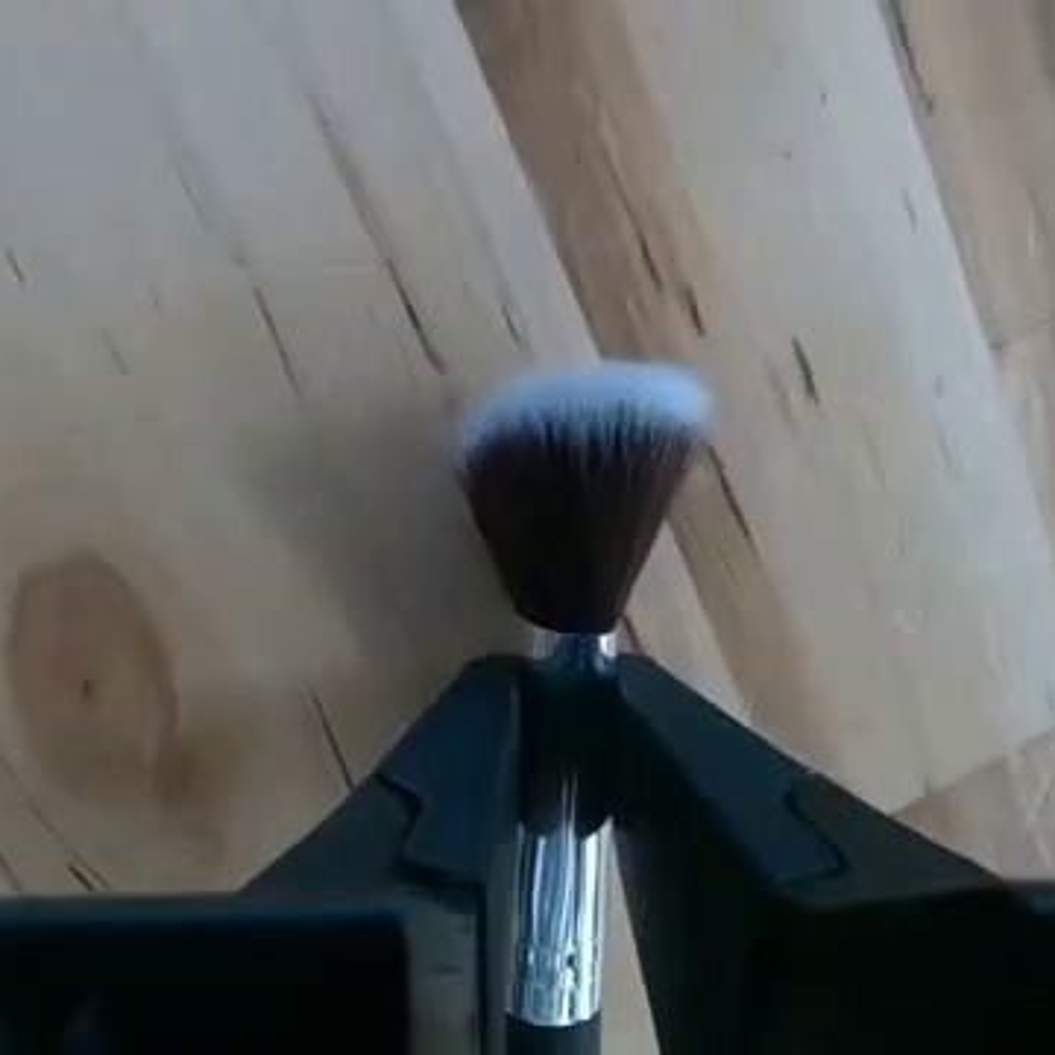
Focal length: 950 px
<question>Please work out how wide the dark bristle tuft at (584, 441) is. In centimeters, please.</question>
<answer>Around 1.9 centimeters across.</answer>
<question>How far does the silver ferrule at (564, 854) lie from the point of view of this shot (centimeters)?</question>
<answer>It's roughly 8.9 centimeters from the lens.</answer>
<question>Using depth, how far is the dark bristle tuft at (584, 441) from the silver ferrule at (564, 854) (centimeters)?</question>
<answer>Roughly 3.9 centimeters.</answer>
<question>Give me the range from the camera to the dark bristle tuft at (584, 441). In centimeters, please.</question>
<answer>Roughly 8.2 centimeters.</answer>
